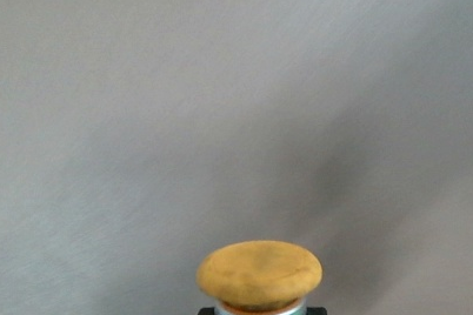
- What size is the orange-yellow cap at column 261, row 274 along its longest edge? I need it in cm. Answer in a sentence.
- The true length of the orange-yellow cap at column 261, row 274, not its pixel size, is 3.7 cm.
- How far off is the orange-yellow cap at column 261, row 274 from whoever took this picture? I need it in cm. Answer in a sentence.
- The range from the camera to the orange-yellow cap at column 261, row 274 is 13.1 cm.
